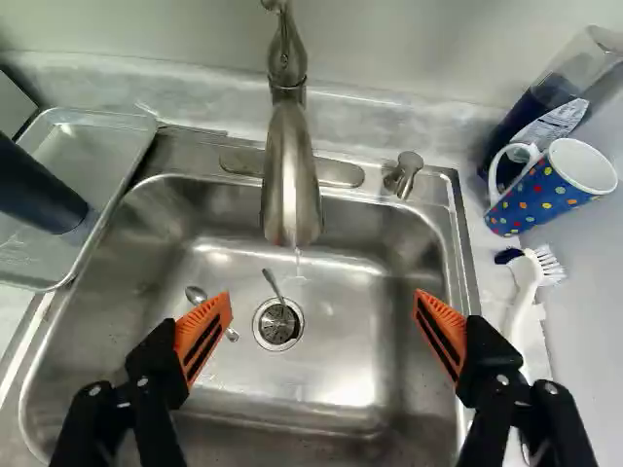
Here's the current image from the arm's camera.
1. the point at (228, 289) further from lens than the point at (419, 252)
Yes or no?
Yes.
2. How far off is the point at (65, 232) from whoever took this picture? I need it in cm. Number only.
33.7
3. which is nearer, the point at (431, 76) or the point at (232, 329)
point at (431, 76)
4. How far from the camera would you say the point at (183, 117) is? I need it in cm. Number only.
44.2
